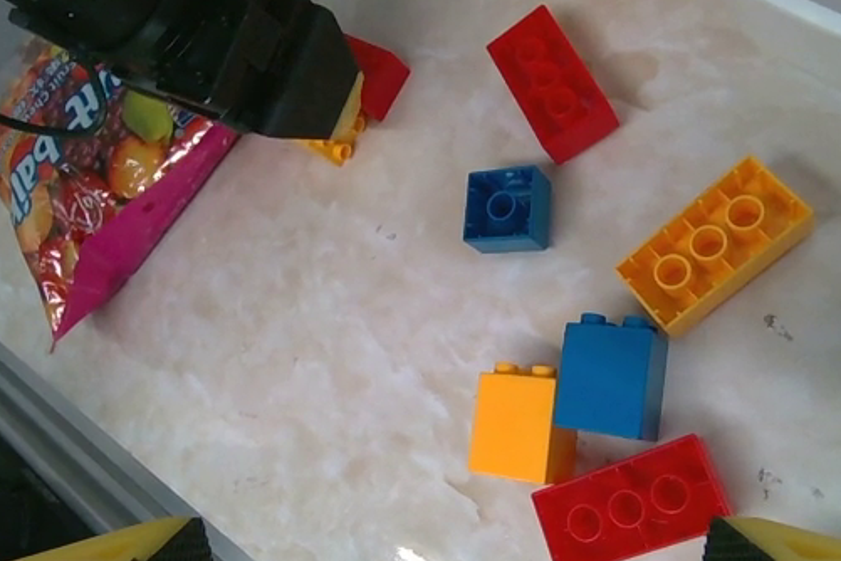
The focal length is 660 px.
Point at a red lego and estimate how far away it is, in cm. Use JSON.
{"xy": [630, 503], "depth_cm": 22.9}
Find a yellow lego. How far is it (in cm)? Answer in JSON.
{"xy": [512, 422], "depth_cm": 24.6}
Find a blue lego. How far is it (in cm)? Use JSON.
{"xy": [608, 375], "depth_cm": 23.3}
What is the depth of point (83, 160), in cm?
39.3
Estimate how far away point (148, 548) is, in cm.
7.9
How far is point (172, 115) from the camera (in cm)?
38.0
